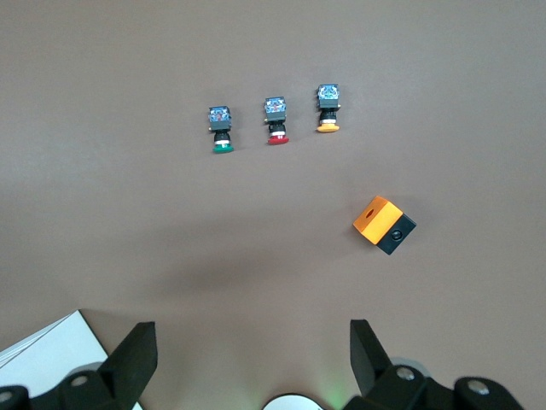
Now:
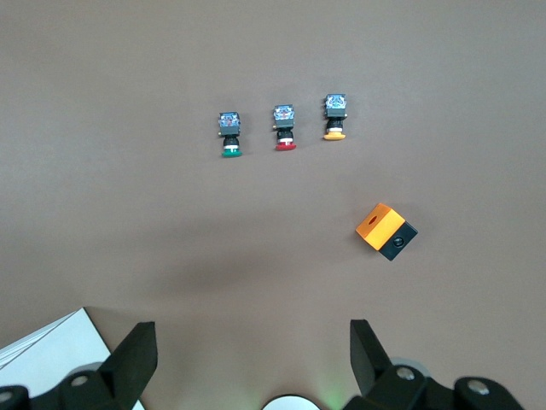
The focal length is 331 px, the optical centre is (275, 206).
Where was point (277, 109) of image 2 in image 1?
[268, 102]
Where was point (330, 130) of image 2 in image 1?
[323, 121]
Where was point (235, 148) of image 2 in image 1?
[227, 143]
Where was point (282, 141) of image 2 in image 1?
[275, 134]
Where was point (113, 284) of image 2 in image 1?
[107, 285]
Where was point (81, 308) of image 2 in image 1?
[76, 311]
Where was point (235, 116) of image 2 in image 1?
[225, 110]
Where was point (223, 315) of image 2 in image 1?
[220, 314]
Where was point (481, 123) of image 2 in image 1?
[480, 110]
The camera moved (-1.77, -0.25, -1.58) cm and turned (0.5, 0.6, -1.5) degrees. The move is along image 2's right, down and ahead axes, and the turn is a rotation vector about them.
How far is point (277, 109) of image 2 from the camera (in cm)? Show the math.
Same point in image 1: (268, 102)
Lens distortion: small
Corrected for the turn = (268, 102) rotated by (-0.5, -0.6, 1.5) degrees = (267, 105)
Disparity in x = 267 - 277 = -10 px
Pixels from centre = 267 - 275 = -8 px
Depth = (focal length · move right - pixels from centre · move ahead) / disparity = (331 · (-1.77) - (-8) · (-1.58)) / (-10) = (-585.87 - 12.64) / (-10) = -598.51 / (-10) = 59.9 cm
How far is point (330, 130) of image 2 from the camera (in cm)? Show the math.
Same point in image 1: (323, 121)
Lens distortion: small
Corrected for the turn = (323, 121) rotated by (-0.5, -0.6, 1.5) degrees = (322, 125)
Disparity in x = 322 - 330 = -8 px, too small to triangulate
Estimated depth ≈ 59.9 cm
